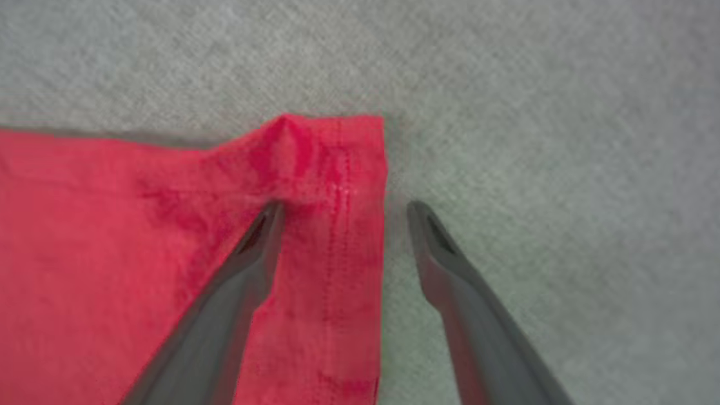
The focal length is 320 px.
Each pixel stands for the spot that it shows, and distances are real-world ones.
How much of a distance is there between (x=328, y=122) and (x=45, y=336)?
0.12 meters

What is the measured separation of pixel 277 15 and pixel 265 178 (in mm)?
44

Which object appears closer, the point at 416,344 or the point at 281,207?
the point at 281,207

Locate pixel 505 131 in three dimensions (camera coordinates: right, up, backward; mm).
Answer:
(44, 22, -97)

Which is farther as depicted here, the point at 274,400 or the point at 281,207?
the point at 274,400

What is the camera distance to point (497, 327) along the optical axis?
0.07m

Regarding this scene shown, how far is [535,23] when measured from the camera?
3.58 inches

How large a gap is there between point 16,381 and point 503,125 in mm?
184

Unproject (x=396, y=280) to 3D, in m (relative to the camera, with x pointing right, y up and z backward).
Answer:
(0.012, -0.025, -0.104)

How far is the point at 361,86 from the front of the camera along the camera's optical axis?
8.8cm

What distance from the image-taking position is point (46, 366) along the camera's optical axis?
9.7cm

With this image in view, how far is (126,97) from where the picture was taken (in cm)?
8.0

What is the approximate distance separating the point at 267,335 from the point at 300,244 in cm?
3.5

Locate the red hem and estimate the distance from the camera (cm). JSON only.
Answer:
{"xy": [332, 158], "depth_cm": 8.9}

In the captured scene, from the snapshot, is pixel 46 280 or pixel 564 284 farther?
pixel 564 284

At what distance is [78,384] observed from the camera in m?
0.10

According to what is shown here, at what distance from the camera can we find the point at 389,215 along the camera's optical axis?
3.86 inches

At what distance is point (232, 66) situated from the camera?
8.2 cm
